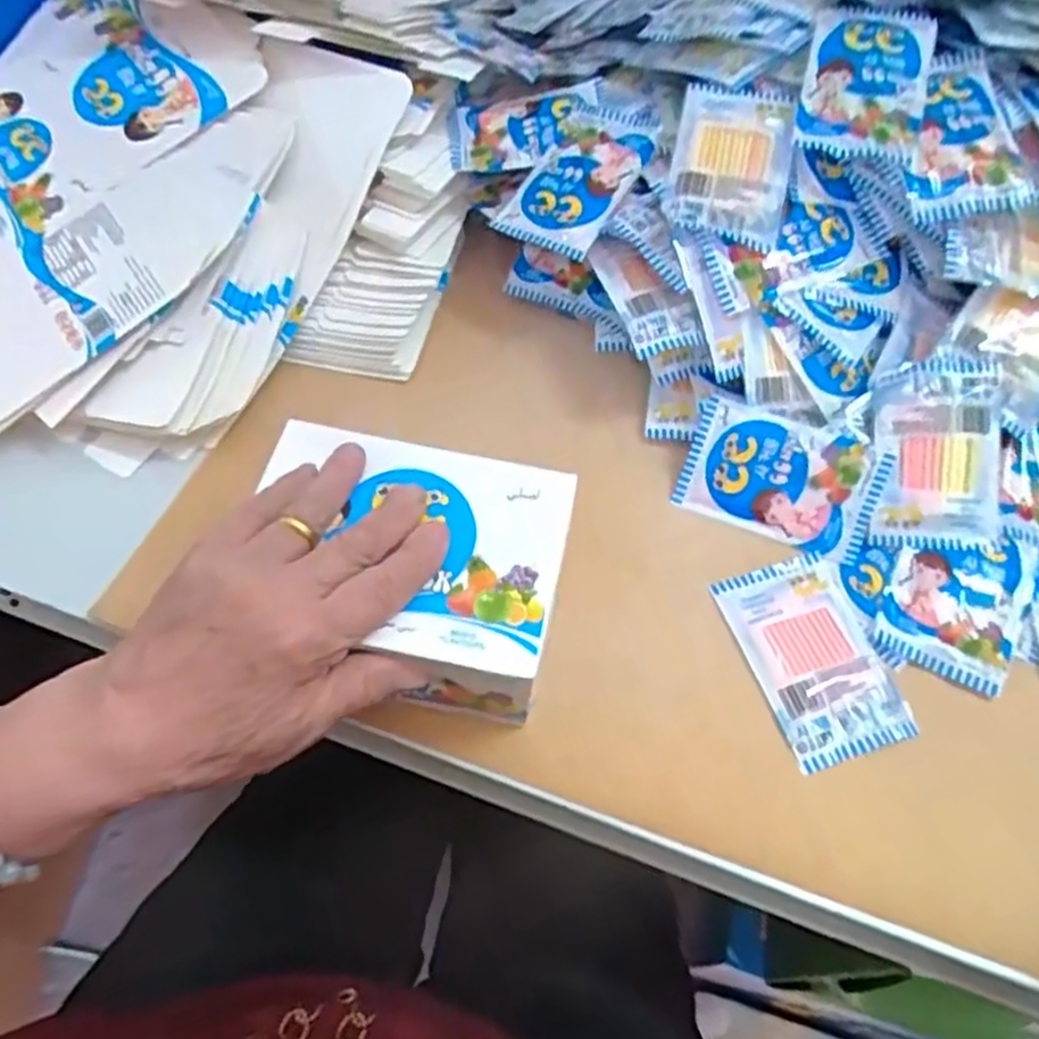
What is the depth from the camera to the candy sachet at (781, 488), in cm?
44.3
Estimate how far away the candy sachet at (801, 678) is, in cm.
40.5
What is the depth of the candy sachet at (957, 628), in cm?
41.2
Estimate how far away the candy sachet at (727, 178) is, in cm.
44.8
